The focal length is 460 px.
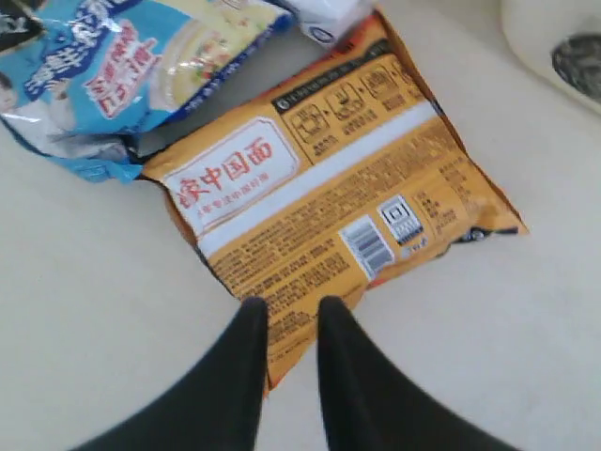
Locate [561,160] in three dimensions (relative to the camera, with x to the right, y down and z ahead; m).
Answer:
(0.153, -0.027, 0.274)

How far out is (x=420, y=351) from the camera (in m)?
0.269

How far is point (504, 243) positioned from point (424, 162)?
0.080 metres

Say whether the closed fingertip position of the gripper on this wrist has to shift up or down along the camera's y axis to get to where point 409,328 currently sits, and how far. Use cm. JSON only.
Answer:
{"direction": "down", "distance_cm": 3.9}

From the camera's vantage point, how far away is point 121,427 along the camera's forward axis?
0.208 ft

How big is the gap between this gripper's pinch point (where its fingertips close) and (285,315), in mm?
109

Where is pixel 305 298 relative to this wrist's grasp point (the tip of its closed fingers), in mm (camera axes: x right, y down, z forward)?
(4, 13, 107)

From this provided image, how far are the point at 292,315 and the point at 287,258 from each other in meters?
0.028

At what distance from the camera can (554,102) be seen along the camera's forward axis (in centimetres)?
27.7

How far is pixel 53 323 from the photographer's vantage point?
28.1cm

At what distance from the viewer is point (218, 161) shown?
0.242 metres

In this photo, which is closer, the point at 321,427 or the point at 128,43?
the point at 128,43

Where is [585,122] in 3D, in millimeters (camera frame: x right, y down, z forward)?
(168, -49, 275)

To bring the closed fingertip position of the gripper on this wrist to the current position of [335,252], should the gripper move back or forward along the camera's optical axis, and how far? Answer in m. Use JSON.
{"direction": "forward", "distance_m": 0.107}

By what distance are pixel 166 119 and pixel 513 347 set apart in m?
0.230

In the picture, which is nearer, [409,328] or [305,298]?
[305,298]

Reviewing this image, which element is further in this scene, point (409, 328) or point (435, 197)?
point (409, 328)

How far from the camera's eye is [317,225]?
229 millimetres

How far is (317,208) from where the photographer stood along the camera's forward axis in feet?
0.755

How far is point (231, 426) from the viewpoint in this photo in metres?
0.064

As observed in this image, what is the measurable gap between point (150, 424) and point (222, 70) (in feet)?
0.687

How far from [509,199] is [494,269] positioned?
0.042 metres

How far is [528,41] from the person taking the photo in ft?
0.836

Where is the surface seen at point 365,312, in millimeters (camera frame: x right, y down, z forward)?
(39, 62, 273)

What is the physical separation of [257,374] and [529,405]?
23.3 cm
